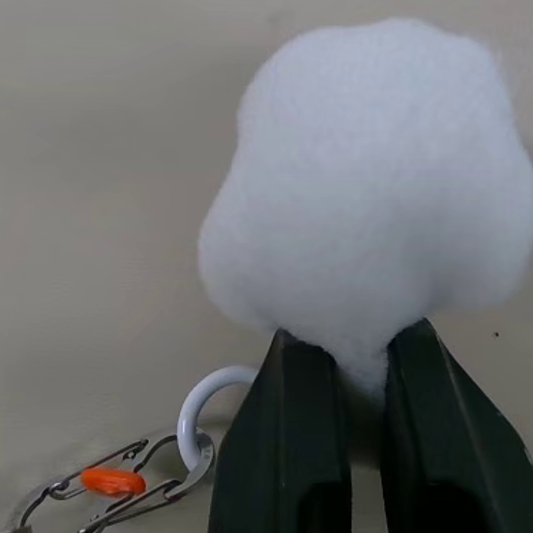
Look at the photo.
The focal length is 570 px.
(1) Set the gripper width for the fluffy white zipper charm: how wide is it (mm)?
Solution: 43 millimetres
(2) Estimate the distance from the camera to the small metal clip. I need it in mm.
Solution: 95 millimetres
